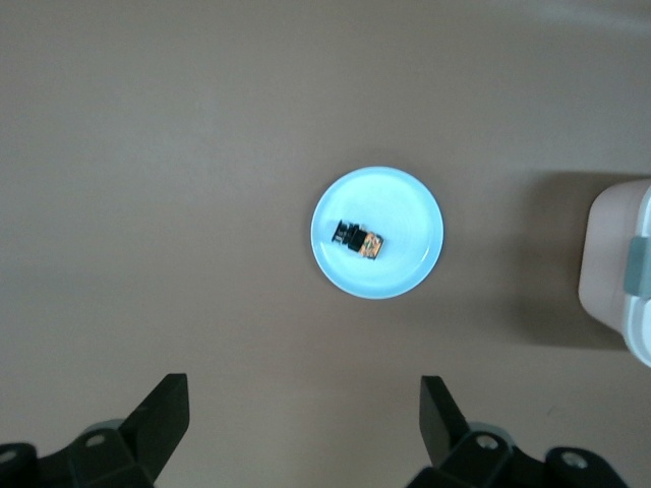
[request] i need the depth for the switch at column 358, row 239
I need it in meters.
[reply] 0.543
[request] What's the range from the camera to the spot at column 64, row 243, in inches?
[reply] 23.1
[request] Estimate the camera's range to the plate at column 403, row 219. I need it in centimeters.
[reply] 56.5
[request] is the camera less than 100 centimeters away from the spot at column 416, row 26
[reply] yep
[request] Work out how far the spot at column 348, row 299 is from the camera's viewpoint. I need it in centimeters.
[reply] 58.8
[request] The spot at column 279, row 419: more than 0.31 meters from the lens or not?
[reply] yep
